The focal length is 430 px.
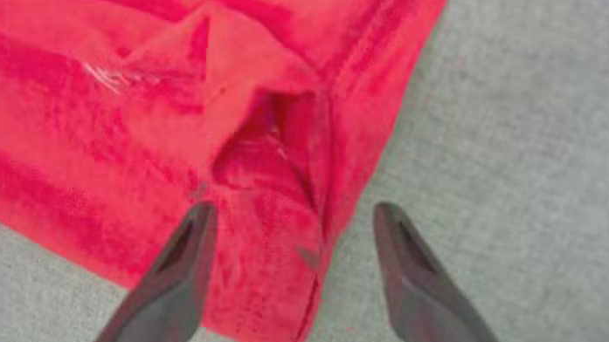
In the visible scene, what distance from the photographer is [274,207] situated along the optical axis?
0.130 m

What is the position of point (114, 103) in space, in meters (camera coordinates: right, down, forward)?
(-0.060, -0.022, 0.134)

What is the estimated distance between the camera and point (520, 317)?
0.136 m

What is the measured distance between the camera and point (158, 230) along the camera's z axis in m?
0.140

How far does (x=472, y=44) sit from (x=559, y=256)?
70 millimetres

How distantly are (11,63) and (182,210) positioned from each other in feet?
0.238

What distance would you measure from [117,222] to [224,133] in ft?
0.174

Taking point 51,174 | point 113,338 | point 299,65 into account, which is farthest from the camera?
point 51,174

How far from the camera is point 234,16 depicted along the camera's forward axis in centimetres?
12.3

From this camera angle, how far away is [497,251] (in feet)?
0.440

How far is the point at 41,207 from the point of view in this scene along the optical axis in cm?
14.5

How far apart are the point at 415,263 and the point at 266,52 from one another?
0.069m

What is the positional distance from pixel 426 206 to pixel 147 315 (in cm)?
9.0

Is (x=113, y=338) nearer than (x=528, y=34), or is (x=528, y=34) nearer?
(x=113, y=338)

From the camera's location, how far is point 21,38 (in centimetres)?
13.3

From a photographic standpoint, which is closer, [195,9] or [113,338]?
[113,338]

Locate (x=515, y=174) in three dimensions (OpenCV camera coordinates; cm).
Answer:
(6.3, 0.1, 13.1)

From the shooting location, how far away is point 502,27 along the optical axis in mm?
127

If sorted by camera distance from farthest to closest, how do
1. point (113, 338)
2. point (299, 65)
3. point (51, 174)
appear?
point (51, 174)
point (299, 65)
point (113, 338)

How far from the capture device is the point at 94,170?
140mm

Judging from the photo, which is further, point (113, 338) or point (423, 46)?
point (423, 46)

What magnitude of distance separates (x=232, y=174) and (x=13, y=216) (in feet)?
0.279

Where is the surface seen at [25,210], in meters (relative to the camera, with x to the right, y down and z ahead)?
(-0.098, 0.014, 0.146)
